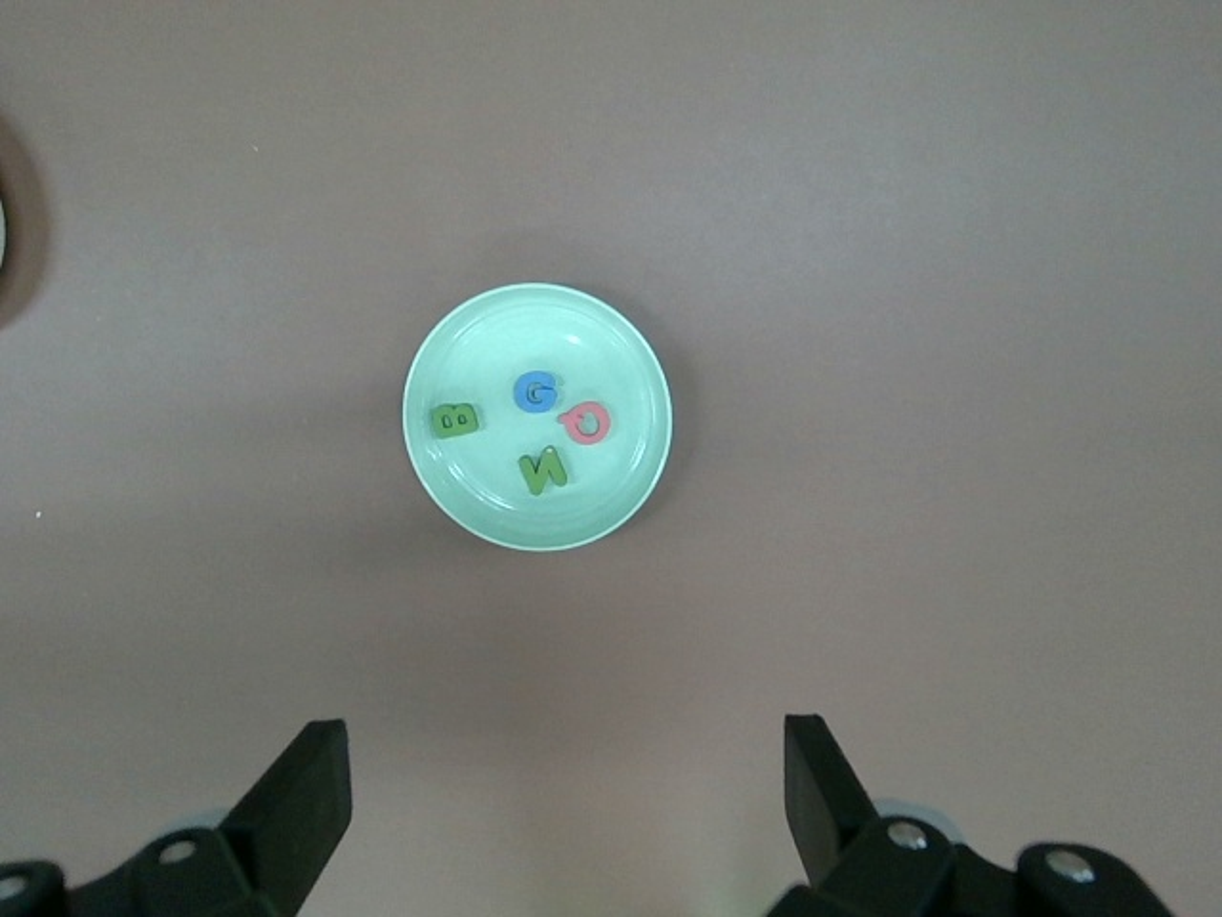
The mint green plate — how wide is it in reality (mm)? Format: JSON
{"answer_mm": 197}
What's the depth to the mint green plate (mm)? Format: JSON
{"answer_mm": 560}
